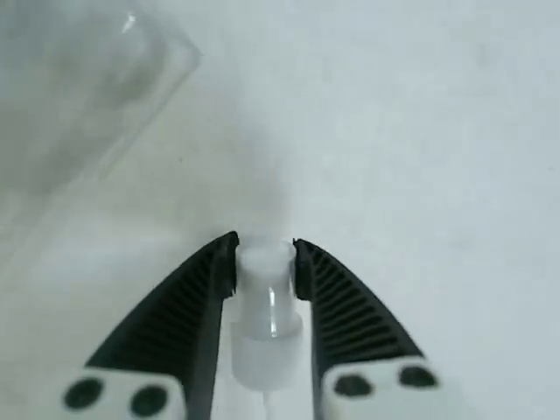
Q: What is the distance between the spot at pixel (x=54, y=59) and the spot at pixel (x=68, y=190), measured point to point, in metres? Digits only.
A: 0.038
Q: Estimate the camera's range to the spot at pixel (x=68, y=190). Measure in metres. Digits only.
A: 0.123
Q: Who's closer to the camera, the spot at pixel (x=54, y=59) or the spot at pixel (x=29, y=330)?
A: spot at pixel (x=54, y=59)
